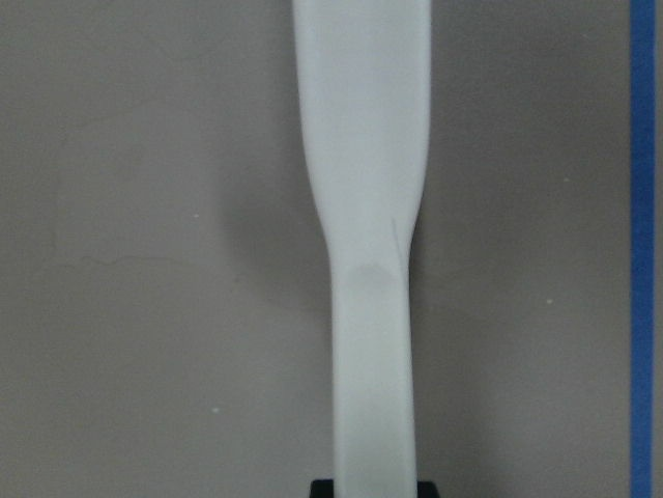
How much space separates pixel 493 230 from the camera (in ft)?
0.73

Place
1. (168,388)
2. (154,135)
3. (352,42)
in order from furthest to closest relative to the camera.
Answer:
(168,388), (154,135), (352,42)

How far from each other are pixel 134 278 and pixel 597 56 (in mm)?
240

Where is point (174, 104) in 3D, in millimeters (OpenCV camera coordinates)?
(-76, -68, 229)

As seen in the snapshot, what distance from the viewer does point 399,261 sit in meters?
0.16

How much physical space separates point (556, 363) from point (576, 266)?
1.88 inches

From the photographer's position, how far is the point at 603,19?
0.20m

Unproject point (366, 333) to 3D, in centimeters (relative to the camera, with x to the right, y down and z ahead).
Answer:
(1.1, 2.8, 15.6)

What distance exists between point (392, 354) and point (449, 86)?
0.12m

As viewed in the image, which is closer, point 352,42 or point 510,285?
point 352,42

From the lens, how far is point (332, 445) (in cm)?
25.0

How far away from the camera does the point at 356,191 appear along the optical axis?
0.516 ft

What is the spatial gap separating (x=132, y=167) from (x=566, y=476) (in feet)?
0.86

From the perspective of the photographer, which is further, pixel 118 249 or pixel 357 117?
pixel 118 249

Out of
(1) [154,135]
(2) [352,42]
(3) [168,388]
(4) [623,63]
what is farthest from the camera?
(3) [168,388]

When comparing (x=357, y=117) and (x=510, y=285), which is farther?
(x=510, y=285)

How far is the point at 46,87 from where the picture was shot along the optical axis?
9.25 inches

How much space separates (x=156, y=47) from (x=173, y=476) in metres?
0.22

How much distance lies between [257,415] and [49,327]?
0.12 metres

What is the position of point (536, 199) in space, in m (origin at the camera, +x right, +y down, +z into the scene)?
(0.092, -0.022, 0.217)

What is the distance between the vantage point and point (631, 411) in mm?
227

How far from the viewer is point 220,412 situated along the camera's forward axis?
10.00 inches

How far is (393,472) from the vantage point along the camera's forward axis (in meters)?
0.15
